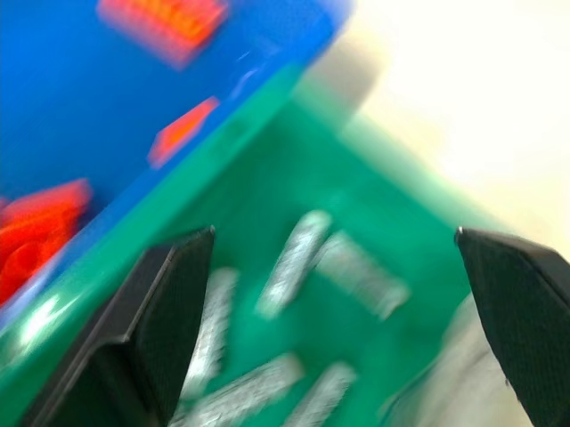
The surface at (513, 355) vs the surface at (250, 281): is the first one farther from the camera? No.
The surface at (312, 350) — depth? About 16.9 cm from the camera.
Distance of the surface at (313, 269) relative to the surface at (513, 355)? Straight line: 10.9 cm.
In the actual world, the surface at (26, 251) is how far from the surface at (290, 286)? Best guess: 12.0 cm.
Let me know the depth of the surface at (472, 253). The surface at (472, 253) sits about 9.4 cm away.
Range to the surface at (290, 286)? 17.6 cm.
